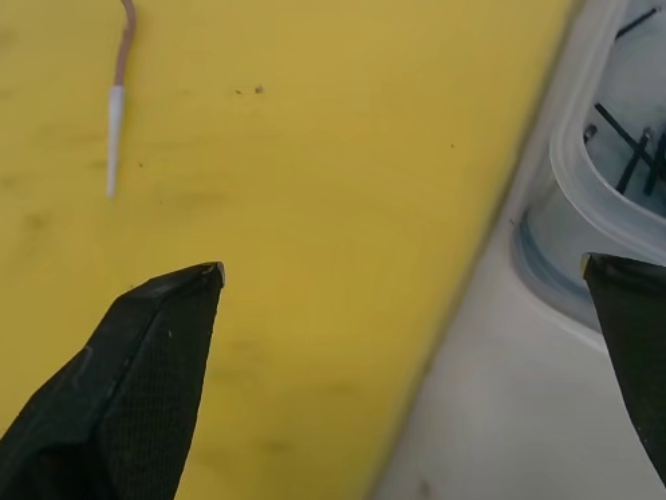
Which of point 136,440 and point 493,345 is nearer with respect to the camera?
point 136,440

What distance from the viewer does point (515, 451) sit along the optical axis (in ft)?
0.48

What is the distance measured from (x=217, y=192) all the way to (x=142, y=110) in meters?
0.04

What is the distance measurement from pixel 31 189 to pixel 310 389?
10.8 centimetres

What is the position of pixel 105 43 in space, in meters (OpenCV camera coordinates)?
(-0.087, -0.079, 0.198)

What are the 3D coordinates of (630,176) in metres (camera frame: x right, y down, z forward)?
(0.112, -0.028, 0.188)

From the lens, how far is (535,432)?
0.15 meters

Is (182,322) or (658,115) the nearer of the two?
(182,322)

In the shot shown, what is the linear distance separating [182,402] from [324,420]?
6.3 centimetres

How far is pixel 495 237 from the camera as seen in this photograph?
0.570ft

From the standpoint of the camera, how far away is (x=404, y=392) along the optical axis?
0.14 meters

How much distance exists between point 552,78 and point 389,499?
17.1 cm

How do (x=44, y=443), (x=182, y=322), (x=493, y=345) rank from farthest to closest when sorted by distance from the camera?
1. (x=493, y=345)
2. (x=182, y=322)
3. (x=44, y=443)

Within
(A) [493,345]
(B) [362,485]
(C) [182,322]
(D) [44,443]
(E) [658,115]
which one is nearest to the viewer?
(D) [44,443]

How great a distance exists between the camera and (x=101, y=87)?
18.8cm

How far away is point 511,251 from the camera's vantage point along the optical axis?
17.6 centimetres

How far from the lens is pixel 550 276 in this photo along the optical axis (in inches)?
6.80

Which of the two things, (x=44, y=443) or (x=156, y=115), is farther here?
(x=156, y=115)

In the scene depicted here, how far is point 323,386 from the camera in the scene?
14.3 centimetres

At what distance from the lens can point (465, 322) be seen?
16.0 cm

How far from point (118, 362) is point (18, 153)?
5.45 inches

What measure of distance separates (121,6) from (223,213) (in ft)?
0.35

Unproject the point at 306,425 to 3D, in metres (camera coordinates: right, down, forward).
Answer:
(-0.007, 0.045, 0.137)
